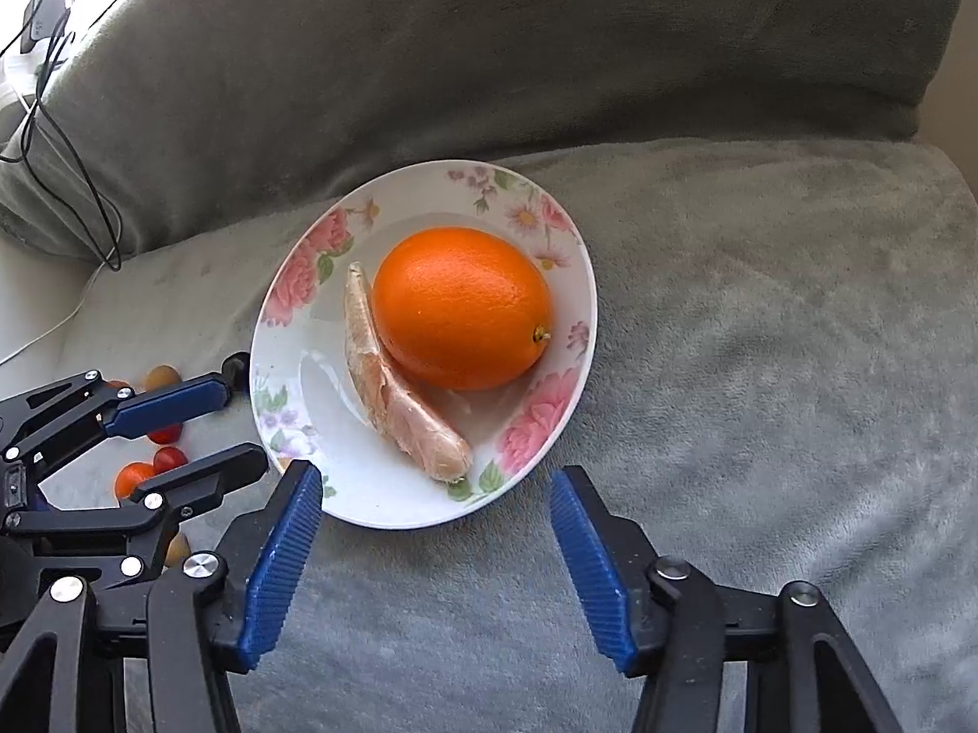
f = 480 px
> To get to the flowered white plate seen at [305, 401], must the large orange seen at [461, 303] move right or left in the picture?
Left.
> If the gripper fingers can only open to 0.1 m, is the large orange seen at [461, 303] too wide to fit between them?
No.
